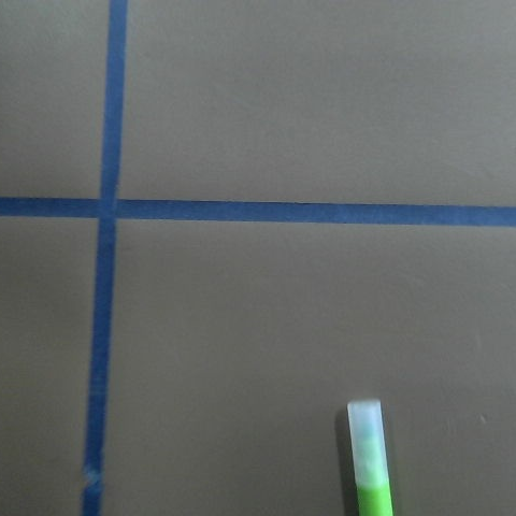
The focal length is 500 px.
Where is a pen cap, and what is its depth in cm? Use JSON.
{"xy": [362, 413], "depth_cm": 23.9}
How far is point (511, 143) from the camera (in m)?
0.247
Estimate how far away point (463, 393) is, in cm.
24.1
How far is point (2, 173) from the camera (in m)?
0.260
